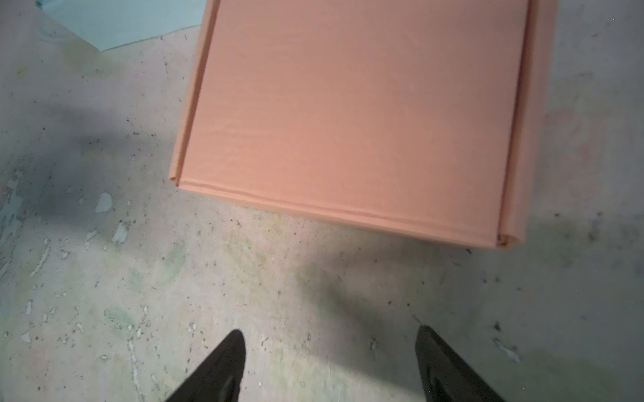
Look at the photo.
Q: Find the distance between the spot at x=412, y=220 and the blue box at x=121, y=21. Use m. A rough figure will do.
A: My estimate is 0.27 meters.
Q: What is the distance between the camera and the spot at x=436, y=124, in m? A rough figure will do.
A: Close to 0.09 meters.
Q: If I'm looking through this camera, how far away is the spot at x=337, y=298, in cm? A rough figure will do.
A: Around 13 centimeters.
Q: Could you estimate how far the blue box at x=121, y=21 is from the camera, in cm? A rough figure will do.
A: I'd estimate 19 centimeters.
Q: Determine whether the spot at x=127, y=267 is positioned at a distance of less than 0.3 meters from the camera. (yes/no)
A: Yes
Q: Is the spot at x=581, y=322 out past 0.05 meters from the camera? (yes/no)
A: Yes
